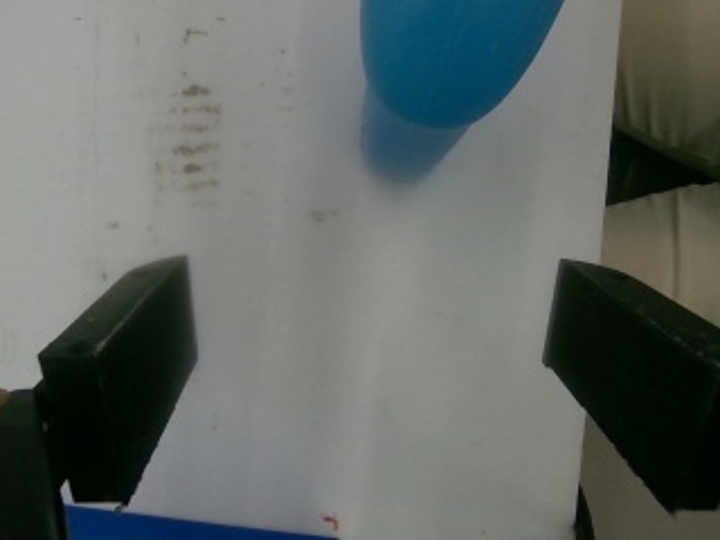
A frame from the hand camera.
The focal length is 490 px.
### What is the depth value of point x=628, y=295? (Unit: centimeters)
It's roughly 8.7 cm from the lens.

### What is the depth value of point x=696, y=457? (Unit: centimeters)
It's roughly 7.2 cm from the lens.

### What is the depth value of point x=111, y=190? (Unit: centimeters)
It's roughly 28.5 cm from the lens.

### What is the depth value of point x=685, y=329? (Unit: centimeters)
It's roughly 7.6 cm from the lens.

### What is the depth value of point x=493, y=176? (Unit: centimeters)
It's roughly 28.5 cm from the lens.

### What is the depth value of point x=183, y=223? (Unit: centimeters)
It's roughly 28.6 cm from the lens.

